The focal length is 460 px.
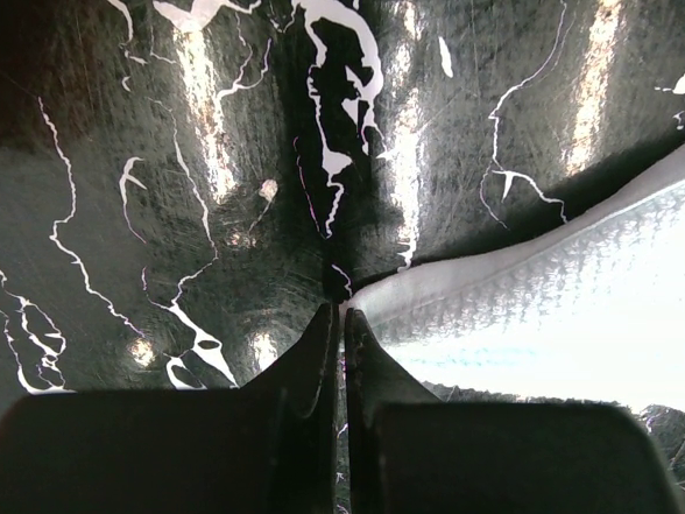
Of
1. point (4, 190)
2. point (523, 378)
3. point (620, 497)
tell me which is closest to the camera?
point (620, 497)

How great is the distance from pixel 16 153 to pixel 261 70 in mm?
71

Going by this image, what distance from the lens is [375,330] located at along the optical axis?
152 mm

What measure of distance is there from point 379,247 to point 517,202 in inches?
1.76

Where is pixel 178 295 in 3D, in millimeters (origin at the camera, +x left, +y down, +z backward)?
(54, 13, -152)

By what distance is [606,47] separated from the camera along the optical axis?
0.115 metres

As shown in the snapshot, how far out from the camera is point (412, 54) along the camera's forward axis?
114 millimetres

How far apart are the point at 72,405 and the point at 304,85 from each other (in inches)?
3.98

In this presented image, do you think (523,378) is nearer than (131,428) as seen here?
No

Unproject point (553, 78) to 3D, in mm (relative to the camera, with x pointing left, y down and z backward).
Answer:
(-56, -47, -119)

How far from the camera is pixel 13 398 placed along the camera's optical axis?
17.4cm

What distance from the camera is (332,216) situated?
138mm

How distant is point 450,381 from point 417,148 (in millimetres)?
86

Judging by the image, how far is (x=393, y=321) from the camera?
0.494 ft

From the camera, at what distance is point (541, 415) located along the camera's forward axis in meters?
0.032

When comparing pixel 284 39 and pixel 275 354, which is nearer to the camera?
pixel 284 39

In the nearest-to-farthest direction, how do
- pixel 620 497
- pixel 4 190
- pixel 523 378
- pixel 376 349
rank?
pixel 620 497 → pixel 376 349 → pixel 4 190 → pixel 523 378

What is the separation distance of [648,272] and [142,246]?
0.524 ft

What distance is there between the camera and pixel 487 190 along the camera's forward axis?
0.136 m

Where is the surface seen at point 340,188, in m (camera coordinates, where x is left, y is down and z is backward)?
(0.000, -0.020, -0.133)

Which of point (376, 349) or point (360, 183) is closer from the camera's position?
point (376, 349)

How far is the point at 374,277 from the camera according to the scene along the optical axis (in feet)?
0.496

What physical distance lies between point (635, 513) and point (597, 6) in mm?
121
